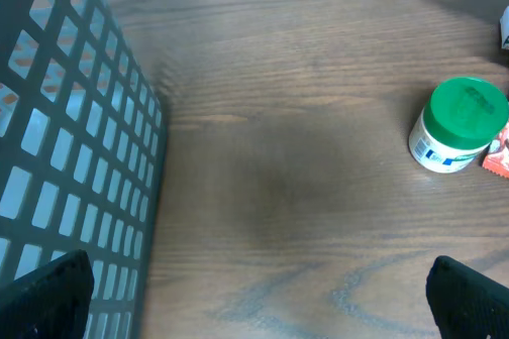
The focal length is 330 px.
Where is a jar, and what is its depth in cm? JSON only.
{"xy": [462, 121], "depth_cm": 28.7}
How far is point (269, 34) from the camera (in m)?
0.47
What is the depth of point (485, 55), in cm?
40.6
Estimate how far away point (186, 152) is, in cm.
40.8
